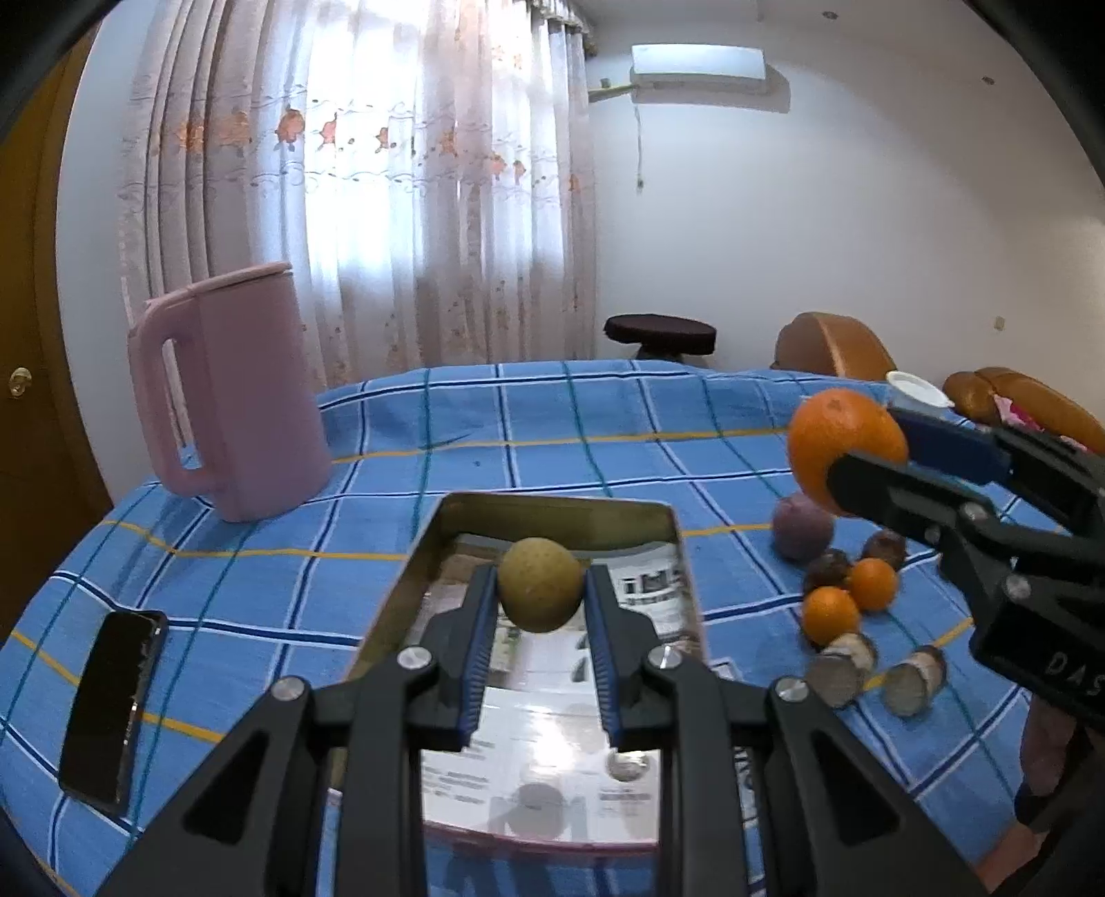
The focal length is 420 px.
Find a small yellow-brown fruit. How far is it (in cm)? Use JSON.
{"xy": [541, 585], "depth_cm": 10.8}
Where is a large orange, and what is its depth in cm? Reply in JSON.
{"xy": [829, 435], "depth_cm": 10.6}
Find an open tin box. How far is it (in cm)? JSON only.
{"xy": [553, 508], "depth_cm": 26.7}
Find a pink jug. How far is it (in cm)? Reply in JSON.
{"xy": [235, 394], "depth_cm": 27.4}
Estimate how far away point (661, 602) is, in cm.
23.2
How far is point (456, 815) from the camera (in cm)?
13.0
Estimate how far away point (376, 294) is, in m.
1.11
